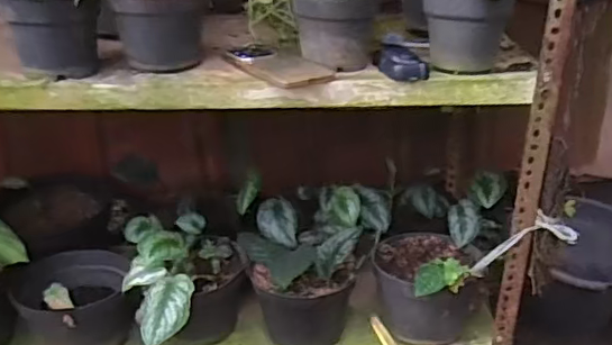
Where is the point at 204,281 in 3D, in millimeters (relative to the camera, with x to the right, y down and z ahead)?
(-156, 174, 982)

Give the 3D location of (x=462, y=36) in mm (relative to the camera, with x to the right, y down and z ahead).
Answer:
(195, -165, 784)

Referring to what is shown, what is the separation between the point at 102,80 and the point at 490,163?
848 mm

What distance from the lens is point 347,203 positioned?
3.317 feet

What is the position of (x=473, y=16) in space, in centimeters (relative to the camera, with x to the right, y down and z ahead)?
(20.3, -18.4, 76.3)

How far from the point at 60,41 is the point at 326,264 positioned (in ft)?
1.52

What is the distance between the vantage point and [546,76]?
2.581ft

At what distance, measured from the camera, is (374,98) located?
79.6 centimetres

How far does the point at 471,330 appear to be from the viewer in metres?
1.02

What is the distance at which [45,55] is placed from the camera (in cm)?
76.6

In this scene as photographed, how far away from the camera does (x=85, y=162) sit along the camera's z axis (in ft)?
4.38

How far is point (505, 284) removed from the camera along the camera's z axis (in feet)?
3.00

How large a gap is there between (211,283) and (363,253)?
24.5 cm

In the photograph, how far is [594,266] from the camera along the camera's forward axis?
1.26 meters

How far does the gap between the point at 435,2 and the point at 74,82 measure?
17.60 inches

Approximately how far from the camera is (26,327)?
99.4 centimetres
